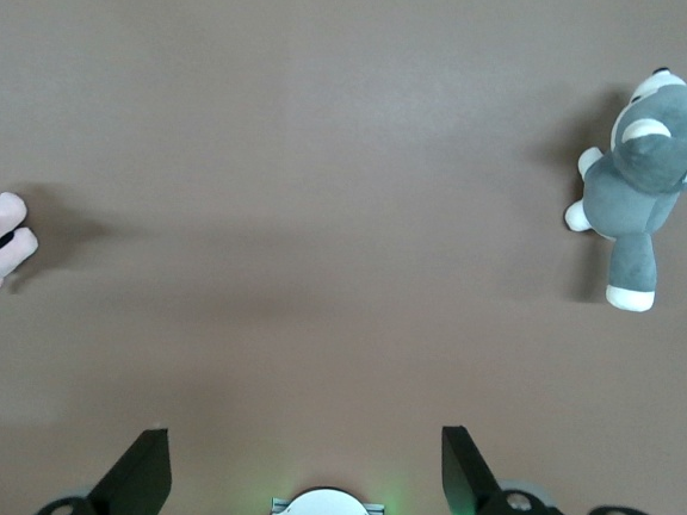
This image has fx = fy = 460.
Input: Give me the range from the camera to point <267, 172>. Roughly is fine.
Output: It's about 63 cm away.
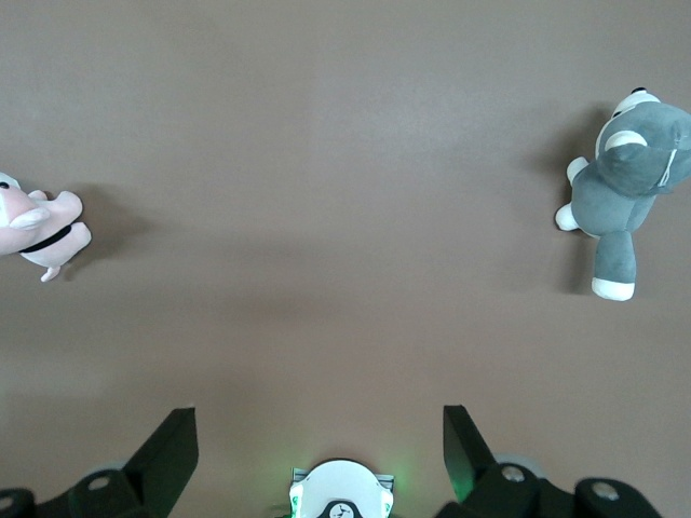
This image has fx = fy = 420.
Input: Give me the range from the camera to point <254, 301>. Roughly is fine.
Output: It's about 69 cm away.
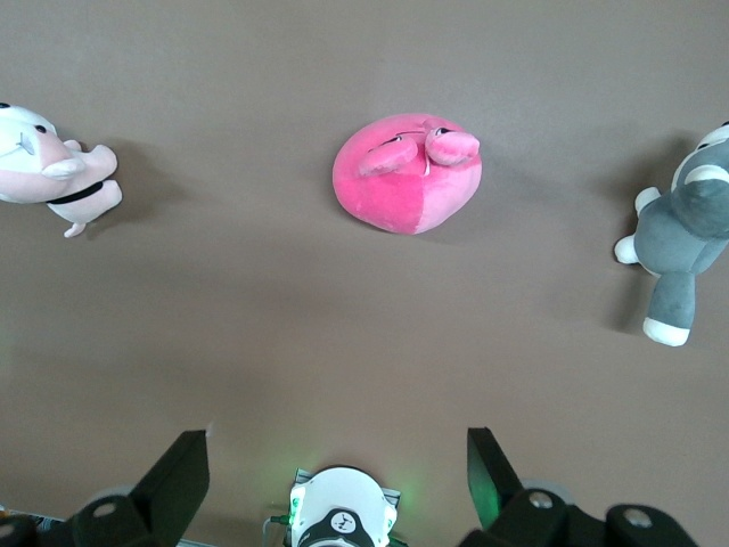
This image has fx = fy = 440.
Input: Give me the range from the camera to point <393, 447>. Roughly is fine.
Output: It's about 74 cm away.
